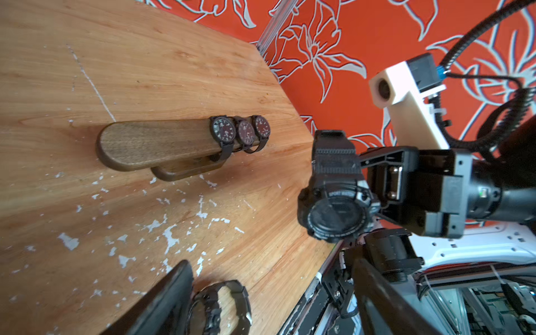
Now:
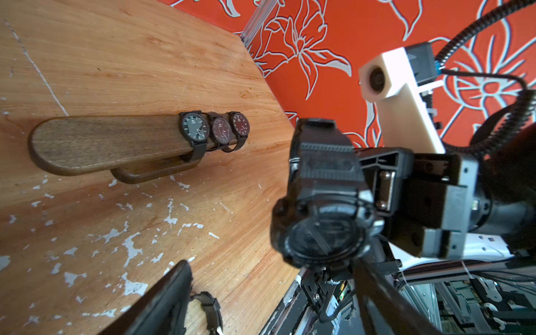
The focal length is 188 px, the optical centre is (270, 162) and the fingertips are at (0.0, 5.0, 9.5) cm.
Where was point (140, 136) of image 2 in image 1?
[179, 138]
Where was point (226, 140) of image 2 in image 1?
[250, 141]
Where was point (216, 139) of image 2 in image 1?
[241, 140]
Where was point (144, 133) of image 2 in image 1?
[182, 134]
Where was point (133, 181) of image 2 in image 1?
[170, 178]
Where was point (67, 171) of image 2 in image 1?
[125, 167]
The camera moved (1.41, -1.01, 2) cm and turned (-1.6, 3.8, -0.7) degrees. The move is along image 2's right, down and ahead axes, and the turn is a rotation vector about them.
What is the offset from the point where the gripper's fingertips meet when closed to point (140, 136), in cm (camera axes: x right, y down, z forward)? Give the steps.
Same point in image 1: (179, 138)
Lens distortion: small
Without the rotation = (179, 138) rotated by (1.6, -3.8, 0.7) degrees = (163, 130)
Disparity in x = 163 - 140 = 23 px
Pixels from centre = 163 - 270 = -107 px
Depth = (focal length × move right - pixels from centre × move ahead) / disparity = (188 × 1.41 - (-107) × 2) / 23 = (265.08 - (-214)) / 23 = 479.08 / 23 = 20.8 cm
Right of the camera ≈ -14.5 cm
Down from the camera ≈ -2.6 cm
Offset = (right, down, depth) - fingertips = (-14.5, -2.6, 20.8) - (0.0, 5.0, 9.5) = (-14.5, -7.6, 11.3) cm
Is that point where the fingertips would close? no
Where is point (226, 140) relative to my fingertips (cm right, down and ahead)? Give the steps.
Same point in image 1: (250, 141)
Lens distortion: small
Without the rotation = (250, 141) rotated by (1.6, -3.8, 0.7) degrees = (237, 135)
Disparity in x = 237 - 226 = 11 px
Pixels from centre = 237 - 270 = -33 px
Depth = (focal length × move right - pixels from centre × move ahead) / disparity = (188 × 1.41 - (-33) × 2) / 11 = (265.08 - (-66)) / 11 = 331.08 / 11 = 30.1 cm
Right of the camera ≈ -7.2 cm
Down from the camera ≈ -3.3 cm
Offset = (right, down, depth) - fingertips = (-7.2, -3.3, 30.1) - (0.0, 5.0, 9.5) = (-7.2, -8.3, 20.6) cm
Is that point where the fingertips would close? no
